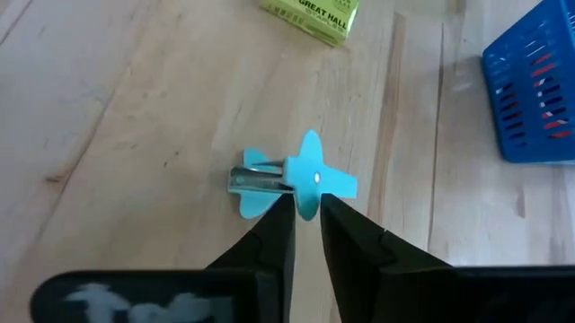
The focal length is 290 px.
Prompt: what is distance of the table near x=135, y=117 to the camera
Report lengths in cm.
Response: 12.5 cm

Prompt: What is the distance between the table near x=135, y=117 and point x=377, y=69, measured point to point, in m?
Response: 0.141 m

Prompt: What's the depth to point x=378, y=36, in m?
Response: 0.190 m

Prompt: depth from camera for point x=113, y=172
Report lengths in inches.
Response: 4.7 in

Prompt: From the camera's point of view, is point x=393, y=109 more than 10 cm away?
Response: yes

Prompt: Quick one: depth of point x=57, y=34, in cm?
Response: 12.0 cm

